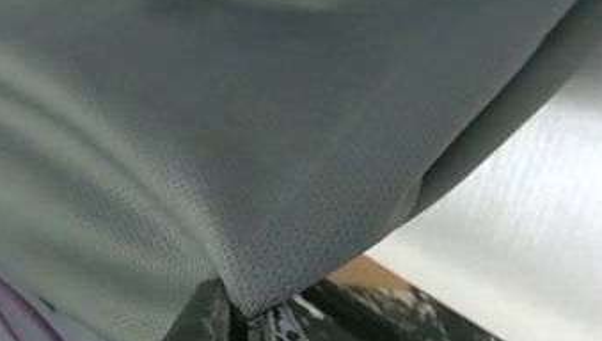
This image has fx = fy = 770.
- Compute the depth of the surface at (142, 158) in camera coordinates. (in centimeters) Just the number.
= 15.2
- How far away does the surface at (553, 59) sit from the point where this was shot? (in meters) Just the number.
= 0.216
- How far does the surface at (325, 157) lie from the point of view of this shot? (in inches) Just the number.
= 5.9
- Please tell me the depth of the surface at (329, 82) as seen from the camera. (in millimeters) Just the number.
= 171
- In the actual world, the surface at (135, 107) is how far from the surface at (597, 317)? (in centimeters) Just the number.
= 16.7
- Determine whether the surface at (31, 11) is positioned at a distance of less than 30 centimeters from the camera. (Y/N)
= Y
